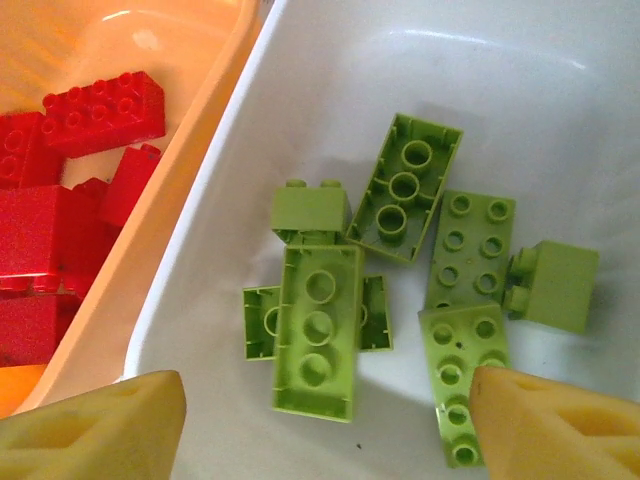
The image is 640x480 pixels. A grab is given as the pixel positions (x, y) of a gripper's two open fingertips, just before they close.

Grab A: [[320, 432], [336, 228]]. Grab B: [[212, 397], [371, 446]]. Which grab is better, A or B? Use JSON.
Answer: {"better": "A", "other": "slips"}

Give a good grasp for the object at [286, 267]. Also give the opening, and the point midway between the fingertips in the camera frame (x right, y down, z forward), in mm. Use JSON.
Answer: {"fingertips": [[270, 321], [420, 334]], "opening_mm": 68, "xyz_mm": [9, 39, 174]}

